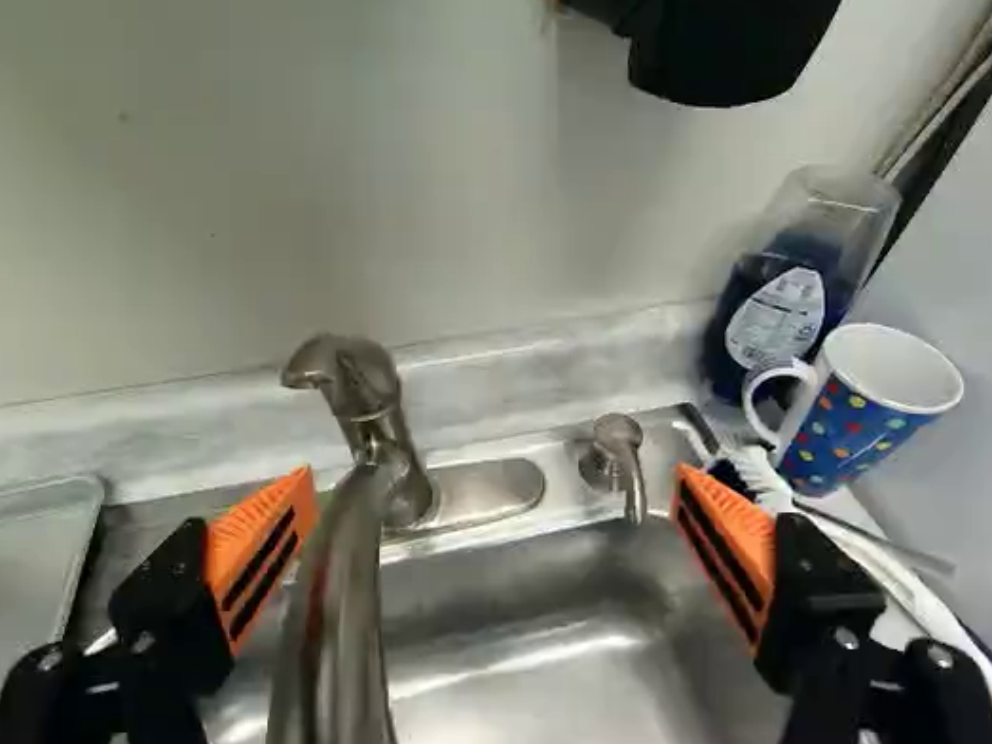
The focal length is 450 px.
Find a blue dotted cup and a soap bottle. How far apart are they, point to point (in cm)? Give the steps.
Blue dotted cup: pixel (879, 382), depth ≈ 32.2 cm
Soap bottle: pixel (810, 253), depth ≈ 32.7 cm
Gap in the image plane ≈ 10.4 cm
Depth gap = 32.7 − 32.2 = 0.5 cm
Total distance = √(gap in the image plane² + depth gap²) = √(10.4² + 0.5²) = 10.4 cm
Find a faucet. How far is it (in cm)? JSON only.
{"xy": [330, 733], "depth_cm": 14.4}
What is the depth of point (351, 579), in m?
0.174
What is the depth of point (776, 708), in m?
0.353
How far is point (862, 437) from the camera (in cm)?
33.3
